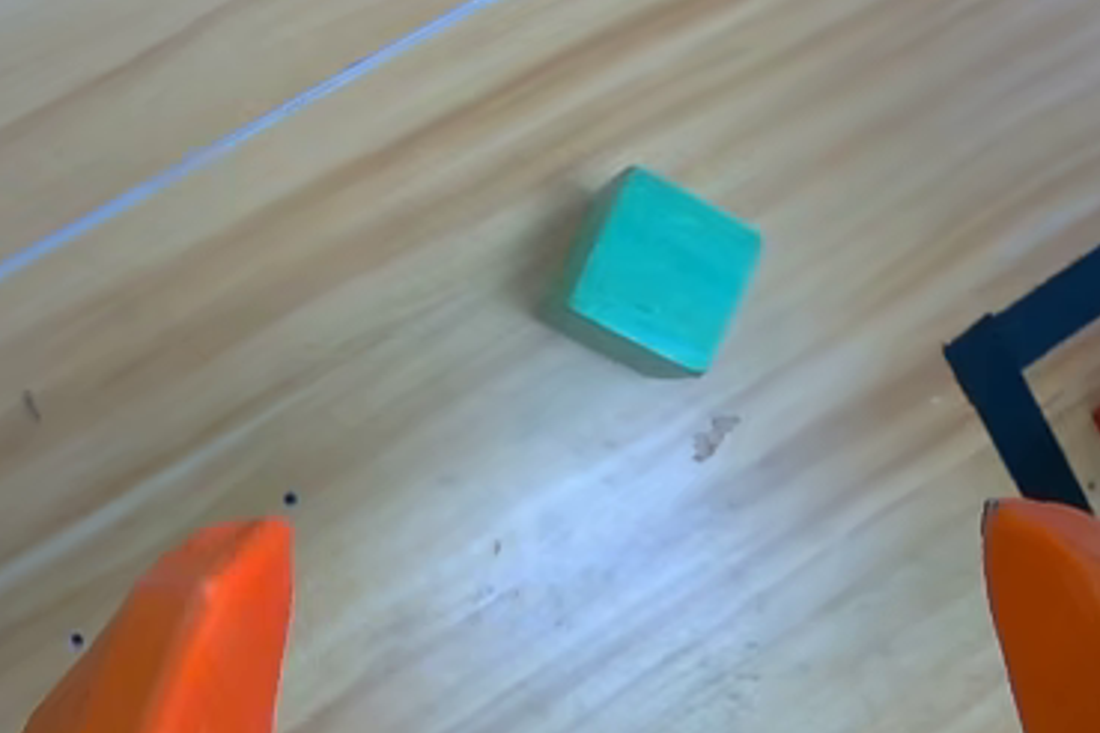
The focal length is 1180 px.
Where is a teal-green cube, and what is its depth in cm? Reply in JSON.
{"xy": [660, 269], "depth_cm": 29.6}
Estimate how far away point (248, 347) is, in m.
0.315
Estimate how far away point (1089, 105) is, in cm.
36.4
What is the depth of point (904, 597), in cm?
36.2
